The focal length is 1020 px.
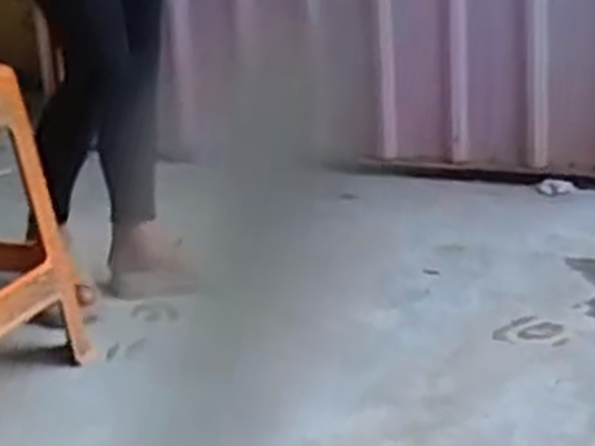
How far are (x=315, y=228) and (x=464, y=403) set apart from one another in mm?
582

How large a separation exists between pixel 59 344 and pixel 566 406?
2.504 feet

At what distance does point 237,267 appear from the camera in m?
1.793

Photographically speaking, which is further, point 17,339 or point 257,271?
point 257,271

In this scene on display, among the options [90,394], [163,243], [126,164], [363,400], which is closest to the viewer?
[363,400]

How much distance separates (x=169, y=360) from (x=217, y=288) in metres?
0.200

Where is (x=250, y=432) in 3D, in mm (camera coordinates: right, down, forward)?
(-60, 268, 1344)

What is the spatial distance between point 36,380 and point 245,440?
35.3 centimetres

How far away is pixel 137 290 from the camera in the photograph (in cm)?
174.8

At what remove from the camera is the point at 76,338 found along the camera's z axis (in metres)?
1.569

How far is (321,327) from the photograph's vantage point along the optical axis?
59.54 inches

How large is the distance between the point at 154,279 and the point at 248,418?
46.0 cm

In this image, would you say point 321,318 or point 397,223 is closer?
point 321,318

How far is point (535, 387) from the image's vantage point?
4.529ft

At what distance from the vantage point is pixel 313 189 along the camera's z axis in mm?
2055

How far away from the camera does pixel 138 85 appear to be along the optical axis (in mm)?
1904

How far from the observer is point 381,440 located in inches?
50.44

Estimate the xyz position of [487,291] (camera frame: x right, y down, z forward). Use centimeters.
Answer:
(30.2, 10.9, 163.3)

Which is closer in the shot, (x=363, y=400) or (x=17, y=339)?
(x=363, y=400)

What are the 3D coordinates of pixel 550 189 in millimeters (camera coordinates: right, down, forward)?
(546, -72, 2190)

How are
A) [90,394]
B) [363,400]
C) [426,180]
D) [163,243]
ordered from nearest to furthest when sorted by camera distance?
[363,400] → [90,394] → [163,243] → [426,180]

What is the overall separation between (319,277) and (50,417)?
18.23 inches

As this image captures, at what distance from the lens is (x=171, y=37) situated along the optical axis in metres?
1.956
